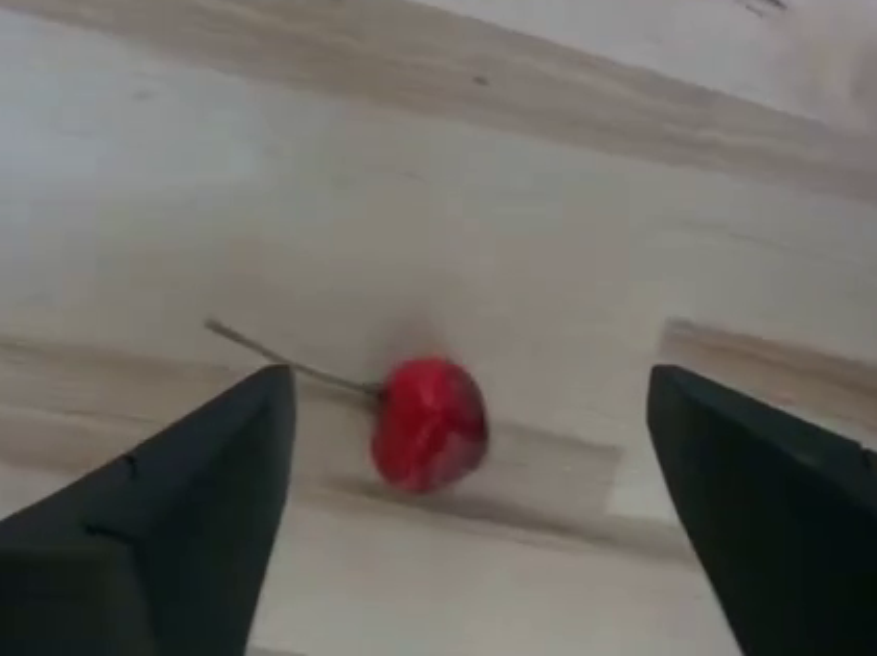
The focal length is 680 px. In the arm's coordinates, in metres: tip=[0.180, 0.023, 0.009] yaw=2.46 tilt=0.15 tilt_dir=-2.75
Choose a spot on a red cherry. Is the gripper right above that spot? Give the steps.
Red cherry: pixel (432, 434)
Where the gripper would land: (474, 348)
Error right in the picture ≈ -0.010 m
Error up in the picture ≈ -0.010 m
Picture right, in the arm's axes = (cos(yaw), sin(yaw)) = (cos(2.46), sin(2.46)) = (-0.777, 0.630)
Picture up, in the arm's axes = (-sin(yaw), cos(yaw)) = (-0.630, -0.777)
Move = error right × picture right + error up × picture up = -0.010 × (-0.777, 0.630) + (-0.010) × (-0.630, -0.777) = (0.014, 0.001) m
Target = tip + move = (0.180, 0.023) + (0.014, 0.001) = (0.194, 0.024) m
Length of the move = √(0.014² + 0.001²) = 0.014 m
Lined up (within 0.02 m)? 0.014 < 0.02, so yes
